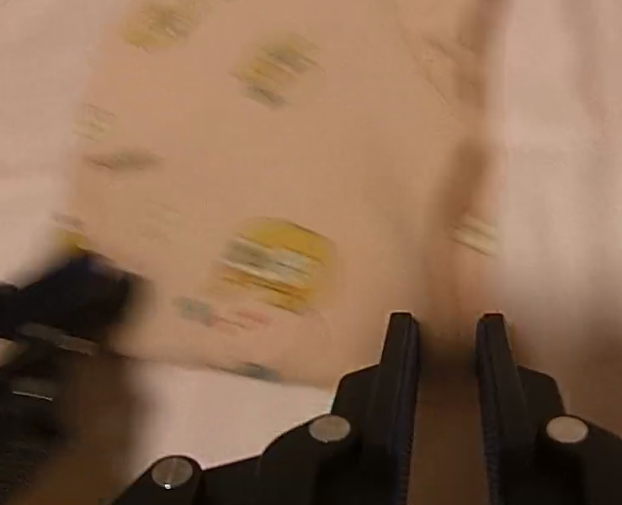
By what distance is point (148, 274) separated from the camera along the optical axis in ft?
0.600

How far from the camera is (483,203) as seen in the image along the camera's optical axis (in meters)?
0.141

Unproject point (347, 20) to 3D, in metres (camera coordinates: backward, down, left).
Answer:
(-0.163, -0.078, -0.009)

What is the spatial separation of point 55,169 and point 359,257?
0.197 metres

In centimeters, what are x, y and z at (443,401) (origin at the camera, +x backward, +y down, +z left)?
(-12.8, 3.9, -3.3)

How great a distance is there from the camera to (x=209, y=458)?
0.503 ft

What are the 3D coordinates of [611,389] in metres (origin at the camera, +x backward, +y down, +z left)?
(-0.109, 0.036, -0.072)

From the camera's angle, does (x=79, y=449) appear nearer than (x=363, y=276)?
No

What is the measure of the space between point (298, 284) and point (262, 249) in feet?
0.057

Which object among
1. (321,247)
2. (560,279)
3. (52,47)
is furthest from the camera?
(52,47)

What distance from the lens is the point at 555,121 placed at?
0.139m

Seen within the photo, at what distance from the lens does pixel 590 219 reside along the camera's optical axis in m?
0.125

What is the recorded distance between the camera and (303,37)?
0.171 meters

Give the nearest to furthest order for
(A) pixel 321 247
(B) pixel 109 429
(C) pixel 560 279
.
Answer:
1. (C) pixel 560 279
2. (A) pixel 321 247
3. (B) pixel 109 429

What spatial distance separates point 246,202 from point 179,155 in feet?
0.133

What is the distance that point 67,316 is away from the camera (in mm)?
161

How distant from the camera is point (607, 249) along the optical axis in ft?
0.397

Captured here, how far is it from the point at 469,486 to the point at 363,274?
0.207ft

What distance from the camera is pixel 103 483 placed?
16.9 centimetres

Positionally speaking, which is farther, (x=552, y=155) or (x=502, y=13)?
(x=502, y=13)

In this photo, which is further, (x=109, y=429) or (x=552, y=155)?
(x=109, y=429)

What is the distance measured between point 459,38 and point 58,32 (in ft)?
1.065
